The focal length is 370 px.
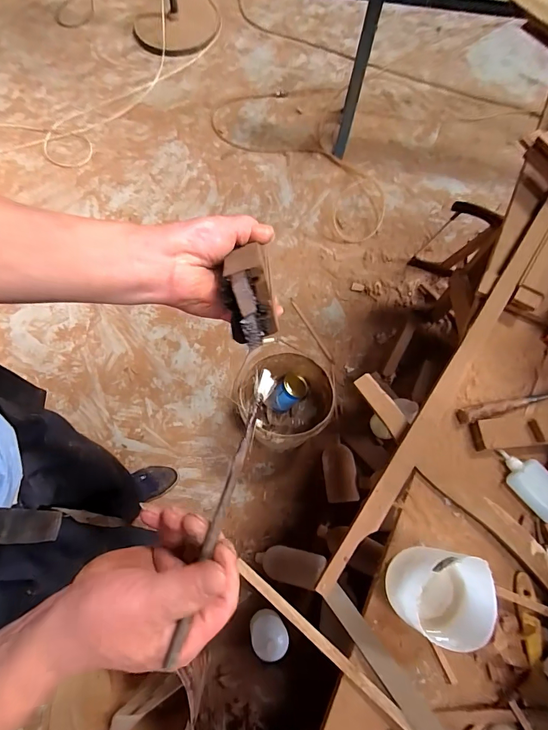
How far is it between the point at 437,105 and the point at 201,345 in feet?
4.90

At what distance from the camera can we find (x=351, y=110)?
66.77 inches

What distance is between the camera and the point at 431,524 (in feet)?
1.58

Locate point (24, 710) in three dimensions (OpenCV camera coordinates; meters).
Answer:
(-0.143, 0.199, 0.182)

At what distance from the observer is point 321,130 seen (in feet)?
5.81

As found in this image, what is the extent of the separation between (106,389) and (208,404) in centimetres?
35.4

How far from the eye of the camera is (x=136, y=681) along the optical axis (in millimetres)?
896

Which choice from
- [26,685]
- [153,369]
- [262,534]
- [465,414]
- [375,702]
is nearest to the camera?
[26,685]

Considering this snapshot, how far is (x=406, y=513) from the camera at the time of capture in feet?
1.59

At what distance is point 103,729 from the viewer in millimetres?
738

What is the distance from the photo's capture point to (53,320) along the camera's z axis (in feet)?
4.37

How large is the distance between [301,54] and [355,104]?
46.0cm

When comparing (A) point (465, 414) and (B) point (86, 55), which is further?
(B) point (86, 55)

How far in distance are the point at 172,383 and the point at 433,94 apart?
5.652 feet

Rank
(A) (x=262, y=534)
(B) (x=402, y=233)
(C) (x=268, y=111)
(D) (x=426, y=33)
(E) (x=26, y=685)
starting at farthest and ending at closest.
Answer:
(D) (x=426, y=33), (C) (x=268, y=111), (B) (x=402, y=233), (A) (x=262, y=534), (E) (x=26, y=685)

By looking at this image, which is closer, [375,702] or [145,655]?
[145,655]

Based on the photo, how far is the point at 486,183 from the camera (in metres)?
1.69

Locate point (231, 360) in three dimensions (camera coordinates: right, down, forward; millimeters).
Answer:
(-160, 1, 1340)

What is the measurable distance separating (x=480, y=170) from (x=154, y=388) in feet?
5.39

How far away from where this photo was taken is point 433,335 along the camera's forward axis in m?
1.43

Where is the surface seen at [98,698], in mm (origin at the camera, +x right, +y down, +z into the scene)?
(-428, 816, 789)

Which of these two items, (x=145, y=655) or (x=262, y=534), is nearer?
(x=145, y=655)

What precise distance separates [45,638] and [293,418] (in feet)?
3.23
